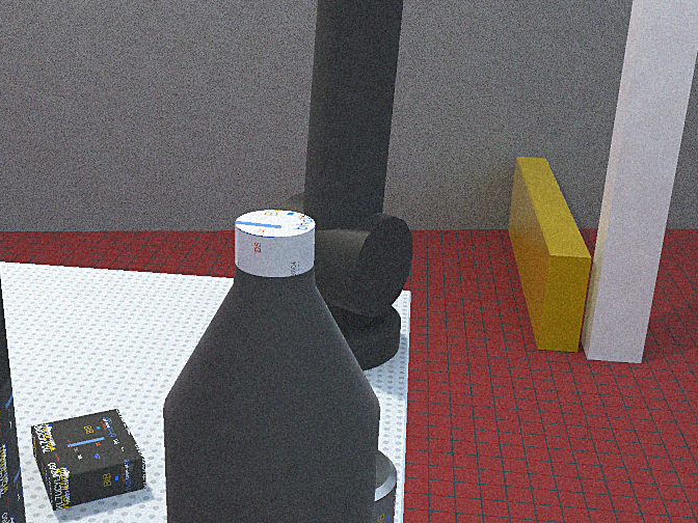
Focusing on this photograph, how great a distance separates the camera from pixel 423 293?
102.12 inches

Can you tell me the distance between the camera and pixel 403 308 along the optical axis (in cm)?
103.1

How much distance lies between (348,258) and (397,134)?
215.2 centimetres

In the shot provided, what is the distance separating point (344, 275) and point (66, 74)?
7.067 feet

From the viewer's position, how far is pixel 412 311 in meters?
2.475

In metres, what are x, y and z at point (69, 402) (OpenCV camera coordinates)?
(-0.247, 0.124, 0.815)

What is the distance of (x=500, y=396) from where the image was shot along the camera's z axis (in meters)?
2.075

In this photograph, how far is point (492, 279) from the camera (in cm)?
270.7

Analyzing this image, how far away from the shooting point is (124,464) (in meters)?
0.686

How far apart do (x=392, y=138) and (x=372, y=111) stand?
2141mm

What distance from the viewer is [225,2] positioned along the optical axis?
2.730 m

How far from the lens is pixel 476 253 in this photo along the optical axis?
2898 millimetres

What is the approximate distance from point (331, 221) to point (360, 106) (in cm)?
11.0

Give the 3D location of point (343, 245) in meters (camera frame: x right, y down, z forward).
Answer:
(-0.005, -0.015, 0.848)

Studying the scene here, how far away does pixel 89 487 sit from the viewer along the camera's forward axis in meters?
0.679

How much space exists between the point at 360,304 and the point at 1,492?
0.396 metres

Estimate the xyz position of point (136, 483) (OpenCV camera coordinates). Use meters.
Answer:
(-0.160, 0.167, 0.697)
